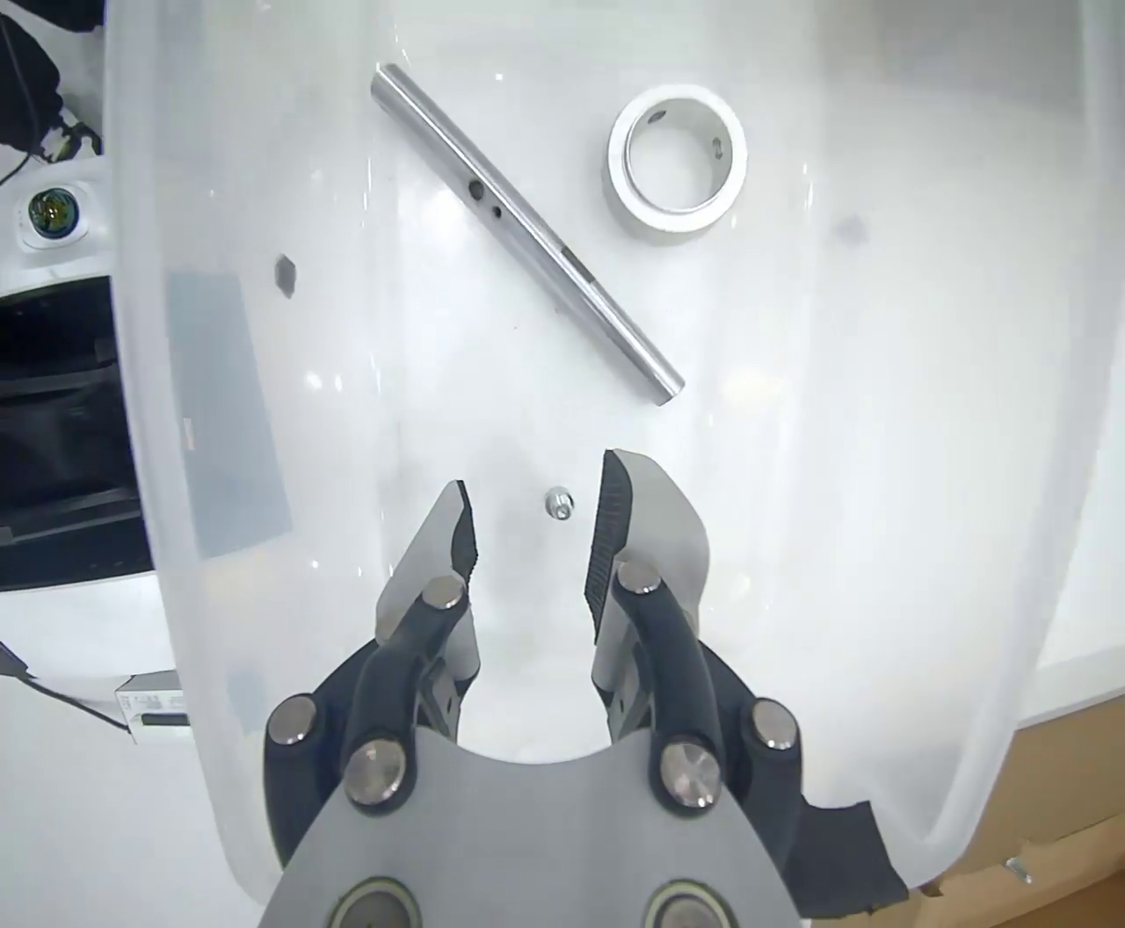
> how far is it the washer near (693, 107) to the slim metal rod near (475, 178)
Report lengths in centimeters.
8.7cm
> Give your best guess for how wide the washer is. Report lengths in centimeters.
5.2cm
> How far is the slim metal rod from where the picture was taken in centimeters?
16.0cm
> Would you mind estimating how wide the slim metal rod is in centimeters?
1.7cm
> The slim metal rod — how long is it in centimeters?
17.1cm
